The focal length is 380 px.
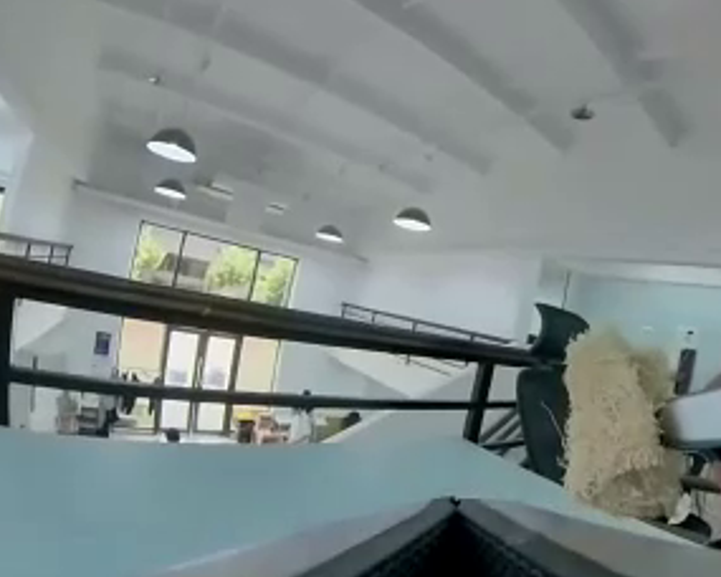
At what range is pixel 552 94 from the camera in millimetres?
3649

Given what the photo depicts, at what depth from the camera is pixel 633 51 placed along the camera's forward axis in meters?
2.459

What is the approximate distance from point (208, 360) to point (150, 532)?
7401mm

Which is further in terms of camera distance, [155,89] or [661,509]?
[155,89]

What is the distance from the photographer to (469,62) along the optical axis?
355.3 centimetres

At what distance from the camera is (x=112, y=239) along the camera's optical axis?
6360 millimetres

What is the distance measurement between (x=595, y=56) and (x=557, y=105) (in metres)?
0.995

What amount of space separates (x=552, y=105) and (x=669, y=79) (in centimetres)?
143.0

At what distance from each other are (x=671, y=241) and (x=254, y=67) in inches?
205.56

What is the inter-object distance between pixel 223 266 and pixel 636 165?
668.6cm

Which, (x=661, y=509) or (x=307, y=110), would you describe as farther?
(x=307, y=110)

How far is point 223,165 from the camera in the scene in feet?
21.442

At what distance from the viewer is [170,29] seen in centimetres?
379.0

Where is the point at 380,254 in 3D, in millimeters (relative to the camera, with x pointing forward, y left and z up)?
(7331, -373, 658)

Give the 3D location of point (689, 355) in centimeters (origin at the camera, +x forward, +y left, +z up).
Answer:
(272.7, -309.5, -62.7)

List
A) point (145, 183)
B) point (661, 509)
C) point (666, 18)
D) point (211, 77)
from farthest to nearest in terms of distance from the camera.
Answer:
point (145, 183), point (211, 77), point (666, 18), point (661, 509)

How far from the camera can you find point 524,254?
4.973 m

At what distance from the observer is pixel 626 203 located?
374.8 cm

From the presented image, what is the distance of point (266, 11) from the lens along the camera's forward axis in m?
3.532

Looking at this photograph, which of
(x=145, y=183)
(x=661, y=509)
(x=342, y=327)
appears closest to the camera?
(x=661, y=509)

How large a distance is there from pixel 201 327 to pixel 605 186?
478.9 centimetres

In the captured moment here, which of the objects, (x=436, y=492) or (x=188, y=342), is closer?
(x=436, y=492)

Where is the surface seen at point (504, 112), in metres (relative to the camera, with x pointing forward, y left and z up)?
(4.199, -1.664, 2.185)
